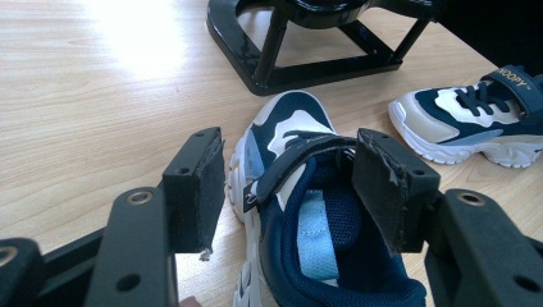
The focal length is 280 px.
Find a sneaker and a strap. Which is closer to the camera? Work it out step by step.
Sneaker: pixel (455, 122), depth ≈ 29.3 cm
Strap: pixel (259, 192), depth ≈ 15.0 cm
Compare the depths: 15.0 < 29.3
Closer: strap
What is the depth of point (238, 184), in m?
0.200
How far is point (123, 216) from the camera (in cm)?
6.6
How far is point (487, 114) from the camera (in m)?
0.302
